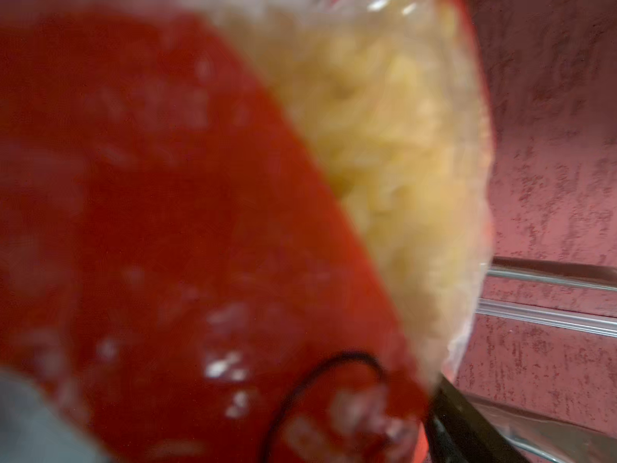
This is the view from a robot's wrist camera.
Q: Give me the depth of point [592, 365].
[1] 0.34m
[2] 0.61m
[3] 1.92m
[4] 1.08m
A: 2
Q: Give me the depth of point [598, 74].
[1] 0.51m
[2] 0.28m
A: 2
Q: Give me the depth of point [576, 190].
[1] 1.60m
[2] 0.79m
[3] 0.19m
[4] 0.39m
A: 4
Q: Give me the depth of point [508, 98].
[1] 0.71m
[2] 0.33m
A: 2
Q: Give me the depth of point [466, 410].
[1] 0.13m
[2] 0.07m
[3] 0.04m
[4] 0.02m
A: 2
